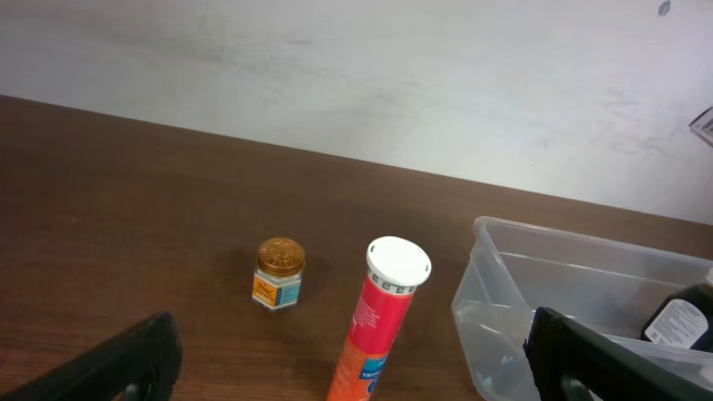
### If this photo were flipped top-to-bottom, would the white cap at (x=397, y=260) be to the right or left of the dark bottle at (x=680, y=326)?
left

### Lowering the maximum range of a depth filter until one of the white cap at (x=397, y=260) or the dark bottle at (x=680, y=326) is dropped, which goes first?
the dark bottle

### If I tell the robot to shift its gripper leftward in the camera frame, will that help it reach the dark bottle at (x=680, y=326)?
no

